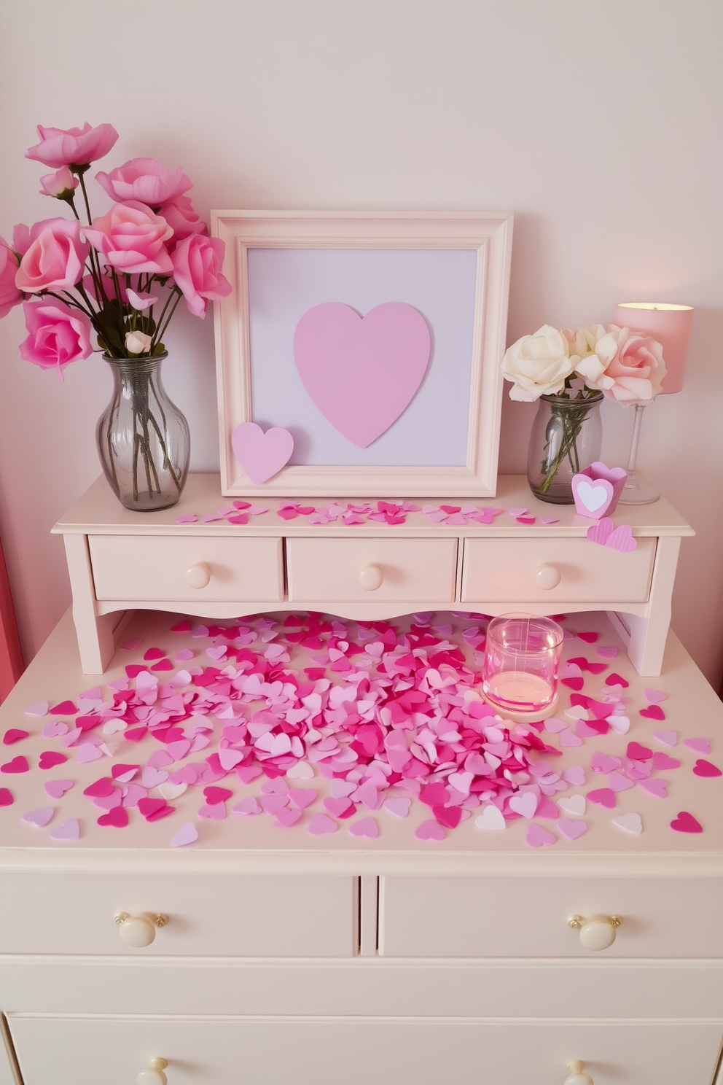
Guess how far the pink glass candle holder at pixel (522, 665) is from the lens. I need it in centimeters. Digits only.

102.0

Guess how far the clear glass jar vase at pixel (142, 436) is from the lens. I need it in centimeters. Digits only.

100.9

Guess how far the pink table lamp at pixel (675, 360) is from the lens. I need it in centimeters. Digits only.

102.3

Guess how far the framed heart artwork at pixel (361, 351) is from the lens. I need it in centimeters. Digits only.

104.8

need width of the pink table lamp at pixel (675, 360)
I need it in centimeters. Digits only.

8.3

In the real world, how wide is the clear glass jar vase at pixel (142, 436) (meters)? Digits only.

0.089

